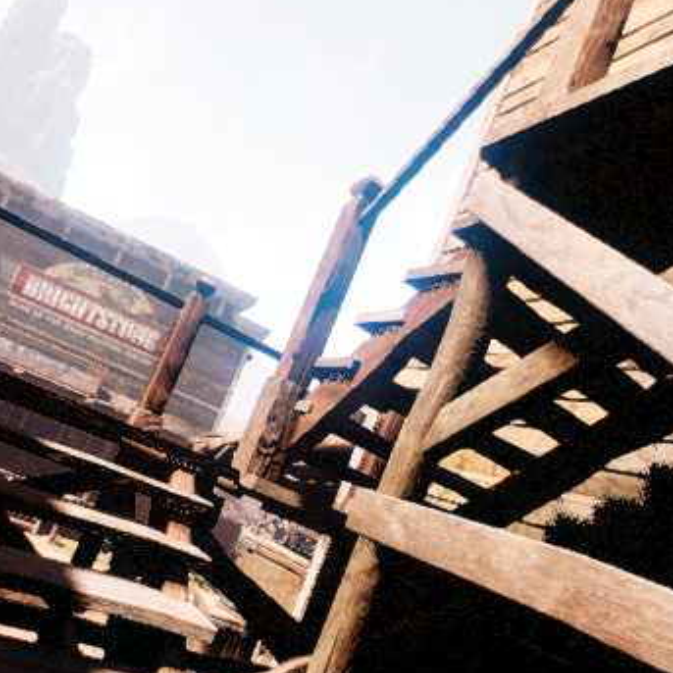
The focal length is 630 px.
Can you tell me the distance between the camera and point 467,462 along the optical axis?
15.4ft

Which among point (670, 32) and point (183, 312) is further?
point (670, 32)

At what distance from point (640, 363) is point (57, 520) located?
278 cm

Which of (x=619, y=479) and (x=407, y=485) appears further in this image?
(x=619, y=479)

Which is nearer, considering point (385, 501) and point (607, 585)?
point (607, 585)

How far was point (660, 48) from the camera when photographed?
5.24 meters

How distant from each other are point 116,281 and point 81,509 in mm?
18489

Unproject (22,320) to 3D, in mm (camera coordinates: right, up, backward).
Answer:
(-9581, 450, -18432)

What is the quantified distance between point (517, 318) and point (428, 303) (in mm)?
398

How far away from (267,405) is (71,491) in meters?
1.78

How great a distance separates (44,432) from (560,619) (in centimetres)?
1948

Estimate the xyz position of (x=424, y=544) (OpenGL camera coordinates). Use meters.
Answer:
(0.25, -0.60, -1.77)

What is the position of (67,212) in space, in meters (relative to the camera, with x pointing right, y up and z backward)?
(-8.26, 3.70, -19.04)

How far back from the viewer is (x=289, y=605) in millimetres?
6463

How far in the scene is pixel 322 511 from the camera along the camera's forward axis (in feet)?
10.3

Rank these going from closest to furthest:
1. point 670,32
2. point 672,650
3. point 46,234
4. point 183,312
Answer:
point 672,650, point 46,234, point 183,312, point 670,32

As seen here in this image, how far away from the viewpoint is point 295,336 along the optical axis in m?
3.26

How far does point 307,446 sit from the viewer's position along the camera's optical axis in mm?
3068

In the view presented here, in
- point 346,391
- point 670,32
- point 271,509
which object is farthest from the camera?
point 670,32

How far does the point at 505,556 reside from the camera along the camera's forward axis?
1.54m

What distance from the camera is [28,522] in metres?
14.9

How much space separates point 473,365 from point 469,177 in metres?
4.71

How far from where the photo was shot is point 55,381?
16679mm
